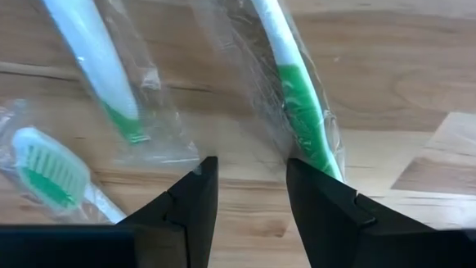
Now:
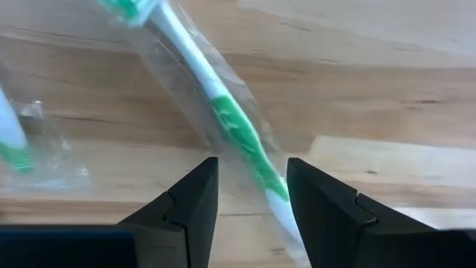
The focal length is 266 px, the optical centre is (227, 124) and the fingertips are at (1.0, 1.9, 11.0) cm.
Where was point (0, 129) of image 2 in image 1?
[117, 100]
